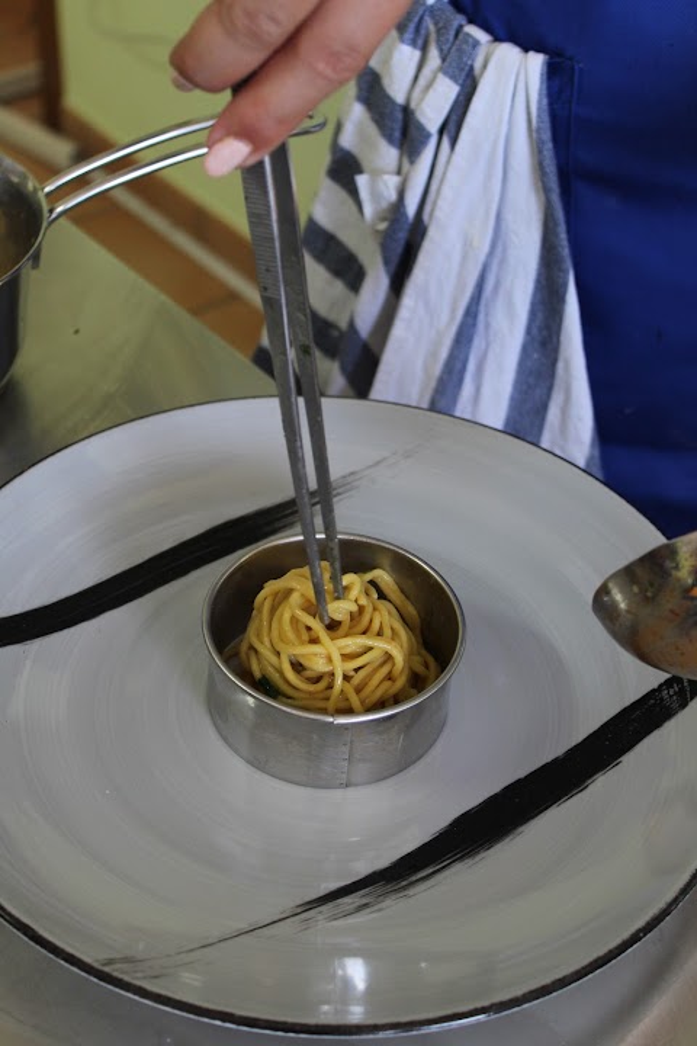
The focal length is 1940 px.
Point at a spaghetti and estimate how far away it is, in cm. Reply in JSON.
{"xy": [339, 648], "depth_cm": 65.9}
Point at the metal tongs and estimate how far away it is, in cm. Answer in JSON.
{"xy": [291, 352], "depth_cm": 54.4}
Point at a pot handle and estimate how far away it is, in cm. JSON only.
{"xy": [145, 163], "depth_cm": 70.9}
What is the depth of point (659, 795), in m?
0.593
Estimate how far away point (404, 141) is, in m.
0.863
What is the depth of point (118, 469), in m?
0.697
